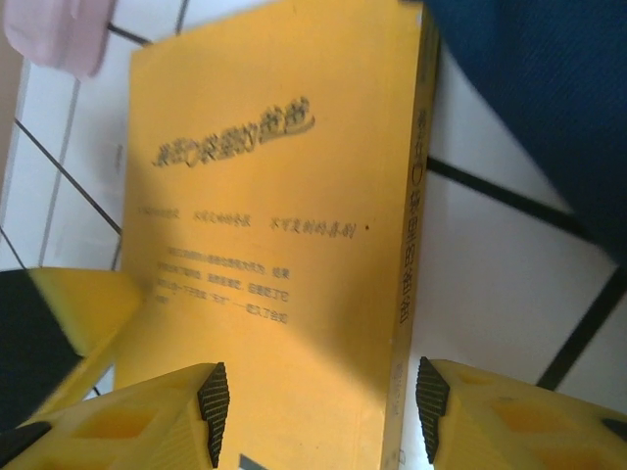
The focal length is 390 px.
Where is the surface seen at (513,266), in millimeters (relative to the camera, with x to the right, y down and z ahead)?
(51, 7, 98)

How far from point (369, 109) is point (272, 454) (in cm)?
11.2

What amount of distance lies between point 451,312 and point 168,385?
7.4 centimetres

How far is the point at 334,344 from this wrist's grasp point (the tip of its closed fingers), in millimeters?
19

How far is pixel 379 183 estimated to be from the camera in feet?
0.337

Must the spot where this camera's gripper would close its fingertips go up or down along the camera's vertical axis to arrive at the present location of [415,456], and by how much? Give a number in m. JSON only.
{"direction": "down", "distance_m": 0.030}

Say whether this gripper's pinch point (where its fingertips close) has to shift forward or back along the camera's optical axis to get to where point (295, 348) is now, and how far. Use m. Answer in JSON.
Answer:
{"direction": "forward", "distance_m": 0.026}

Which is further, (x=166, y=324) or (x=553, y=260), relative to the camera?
(x=166, y=324)

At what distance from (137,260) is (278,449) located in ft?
0.348

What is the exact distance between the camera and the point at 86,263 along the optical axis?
9.64 inches

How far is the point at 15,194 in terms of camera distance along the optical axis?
0.329 m

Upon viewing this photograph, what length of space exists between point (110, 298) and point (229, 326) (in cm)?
5.1

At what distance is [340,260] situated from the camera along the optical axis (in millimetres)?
110

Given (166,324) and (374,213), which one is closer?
(374,213)

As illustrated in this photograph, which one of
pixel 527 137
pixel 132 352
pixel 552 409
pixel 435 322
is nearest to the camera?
pixel 552 409

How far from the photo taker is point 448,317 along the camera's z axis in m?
0.108

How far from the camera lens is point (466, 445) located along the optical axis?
0.064m

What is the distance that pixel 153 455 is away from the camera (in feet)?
0.184

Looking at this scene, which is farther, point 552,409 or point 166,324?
point 166,324

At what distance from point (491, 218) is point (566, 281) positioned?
23mm

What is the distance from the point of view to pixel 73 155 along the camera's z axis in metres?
0.257

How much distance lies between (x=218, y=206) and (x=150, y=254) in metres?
0.052

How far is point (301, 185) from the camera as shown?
0.118 meters

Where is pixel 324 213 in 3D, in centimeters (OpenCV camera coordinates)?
(0.3, -0.7, 11.3)

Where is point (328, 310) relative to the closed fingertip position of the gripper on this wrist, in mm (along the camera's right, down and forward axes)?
(2, -14, 19)

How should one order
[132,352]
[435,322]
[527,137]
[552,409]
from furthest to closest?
[132,352]
[435,322]
[527,137]
[552,409]

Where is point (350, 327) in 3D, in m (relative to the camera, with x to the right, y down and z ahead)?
(0.010, 0.025, 0.108)
